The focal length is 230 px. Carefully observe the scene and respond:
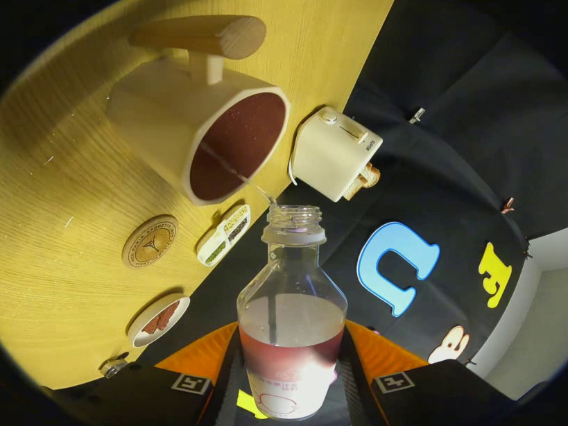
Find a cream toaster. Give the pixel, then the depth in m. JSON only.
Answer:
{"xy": [334, 152], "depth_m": 0.435}

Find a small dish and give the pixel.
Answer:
(158, 320)

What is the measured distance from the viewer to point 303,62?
28.7 cm

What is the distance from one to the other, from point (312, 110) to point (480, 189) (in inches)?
39.98

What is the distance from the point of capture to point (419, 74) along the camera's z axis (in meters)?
0.635

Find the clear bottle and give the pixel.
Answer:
(291, 316)

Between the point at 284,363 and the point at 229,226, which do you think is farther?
the point at 229,226

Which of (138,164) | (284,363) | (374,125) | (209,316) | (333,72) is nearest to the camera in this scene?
(284,363)

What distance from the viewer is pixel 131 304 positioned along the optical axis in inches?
11.46

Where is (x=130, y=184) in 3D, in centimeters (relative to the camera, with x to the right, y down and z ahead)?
(-15.6, -3.6, 19.3)

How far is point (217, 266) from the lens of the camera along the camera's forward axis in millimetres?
663

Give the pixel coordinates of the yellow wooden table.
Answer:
(46, 248)

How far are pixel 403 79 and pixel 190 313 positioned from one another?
51.22 inches

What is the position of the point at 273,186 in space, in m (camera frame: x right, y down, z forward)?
(-0.029, -0.083, 0.623)

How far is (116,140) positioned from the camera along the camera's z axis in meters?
0.144

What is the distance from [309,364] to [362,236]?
69.0 cm

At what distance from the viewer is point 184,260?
1.303 feet

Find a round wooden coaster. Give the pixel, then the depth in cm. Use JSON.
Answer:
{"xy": [150, 241], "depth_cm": 26.3}

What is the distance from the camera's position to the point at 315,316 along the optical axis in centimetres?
9.6

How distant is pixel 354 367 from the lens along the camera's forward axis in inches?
3.06

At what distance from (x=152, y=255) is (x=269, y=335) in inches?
10.47

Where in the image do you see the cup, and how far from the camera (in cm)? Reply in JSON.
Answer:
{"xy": [199, 125], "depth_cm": 9.0}

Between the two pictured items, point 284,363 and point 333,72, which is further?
point 333,72
